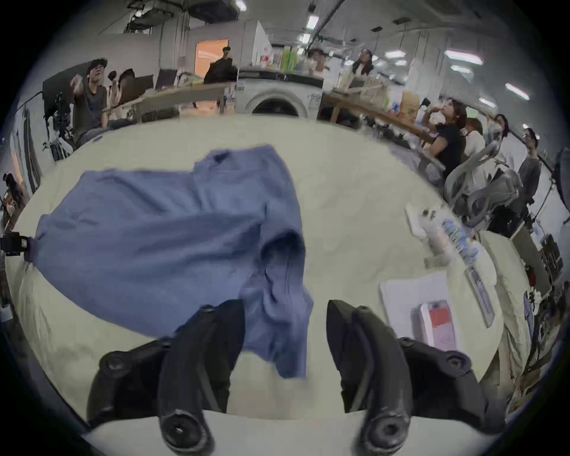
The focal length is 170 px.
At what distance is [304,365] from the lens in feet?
0.37

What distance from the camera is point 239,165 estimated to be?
0.946 feet

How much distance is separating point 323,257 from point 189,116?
1731mm

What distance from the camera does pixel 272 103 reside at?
3.161ft

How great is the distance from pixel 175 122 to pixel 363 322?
3.135 ft

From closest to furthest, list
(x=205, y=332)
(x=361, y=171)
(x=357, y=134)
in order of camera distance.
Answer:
(x=205, y=332) → (x=361, y=171) → (x=357, y=134)

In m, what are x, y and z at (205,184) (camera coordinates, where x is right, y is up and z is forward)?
(-0.122, 0.068, 0.236)

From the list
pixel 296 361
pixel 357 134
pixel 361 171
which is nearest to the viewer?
pixel 296 361

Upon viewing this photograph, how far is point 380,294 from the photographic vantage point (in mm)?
176

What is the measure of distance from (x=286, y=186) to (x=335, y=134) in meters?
0.56

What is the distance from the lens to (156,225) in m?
0.18

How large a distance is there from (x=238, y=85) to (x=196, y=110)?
29.72 inches

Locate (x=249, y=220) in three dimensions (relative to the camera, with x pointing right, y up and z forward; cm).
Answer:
(-4.3, 1.0, 20.2)

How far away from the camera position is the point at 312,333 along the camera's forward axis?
0.14 meters

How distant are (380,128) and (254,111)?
4.36 metres

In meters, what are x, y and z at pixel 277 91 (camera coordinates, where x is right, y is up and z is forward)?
(-0.049, 0.910, 0.881)

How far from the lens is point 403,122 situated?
91.8 cm

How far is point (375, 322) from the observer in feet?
0.21

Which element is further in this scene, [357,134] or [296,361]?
[357,134]

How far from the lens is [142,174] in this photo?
0.25 meters

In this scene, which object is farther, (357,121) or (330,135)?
(357,121)

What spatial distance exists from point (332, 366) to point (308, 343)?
0.04 meters

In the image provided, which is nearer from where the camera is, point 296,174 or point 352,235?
point 352,235
